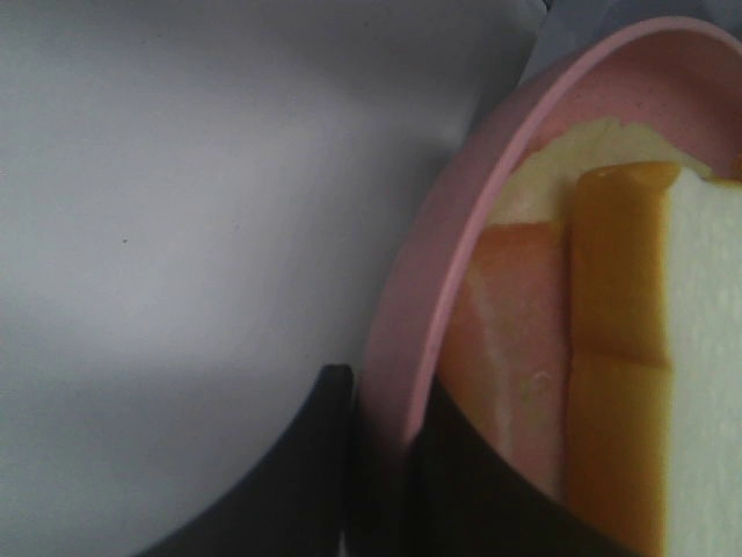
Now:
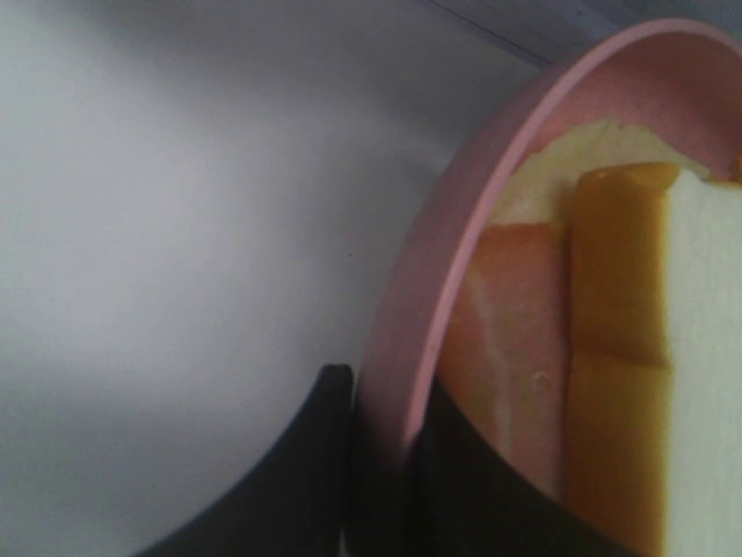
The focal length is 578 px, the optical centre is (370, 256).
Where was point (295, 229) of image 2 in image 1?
[8, 221]
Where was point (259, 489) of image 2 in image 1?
on the gripper
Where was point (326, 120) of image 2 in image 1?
[28, 48]
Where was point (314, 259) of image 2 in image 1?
[58, 259]
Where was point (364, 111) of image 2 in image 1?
[100, 30]
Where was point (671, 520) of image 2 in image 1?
moved
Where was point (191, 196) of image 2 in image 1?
out of view
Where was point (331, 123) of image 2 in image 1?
[38, 53]
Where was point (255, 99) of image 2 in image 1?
out of view
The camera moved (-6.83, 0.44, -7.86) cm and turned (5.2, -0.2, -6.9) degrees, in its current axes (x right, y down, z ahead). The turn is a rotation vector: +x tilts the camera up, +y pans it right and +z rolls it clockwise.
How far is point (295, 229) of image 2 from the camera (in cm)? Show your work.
In image 1: (8, 221)
Lens distortion: small
Without the rotation = (8, 221) rotated by (-5.2, 0.2, 6.9) degrees = (16, 231)
Parallax in x = 16 - 295 = -279 px
Pixels from centre = 16 - 370 = -354 px
Depth = (focal length × move right - pixels from centre × move ahead) / parallax = (578 × (-6.83) - (-354) × (-7.86)) / (-279) = (-3947.74 - 2782.44) / (-279) = -6730.18 / (-279) = 24.1 cm
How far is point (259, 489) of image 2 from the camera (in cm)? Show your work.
In image 1: it moves with the camera, so can't triangulate
Depth by eye ≈ 7.3 cm
